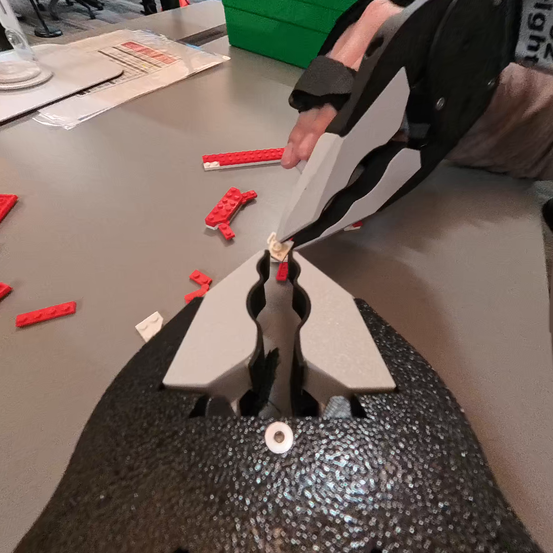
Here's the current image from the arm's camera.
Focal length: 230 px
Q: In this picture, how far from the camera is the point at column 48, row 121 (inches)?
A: It's roughly 10.6 in from the lens.
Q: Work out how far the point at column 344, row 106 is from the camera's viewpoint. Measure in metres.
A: Estimated at 0.117 m.
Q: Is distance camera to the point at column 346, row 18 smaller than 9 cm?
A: no
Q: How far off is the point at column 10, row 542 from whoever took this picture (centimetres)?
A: I'd estimate 10.3 cm.
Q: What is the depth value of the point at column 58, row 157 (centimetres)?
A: Its depth is about 23.9 cm.
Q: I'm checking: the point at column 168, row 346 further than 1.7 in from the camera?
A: yes
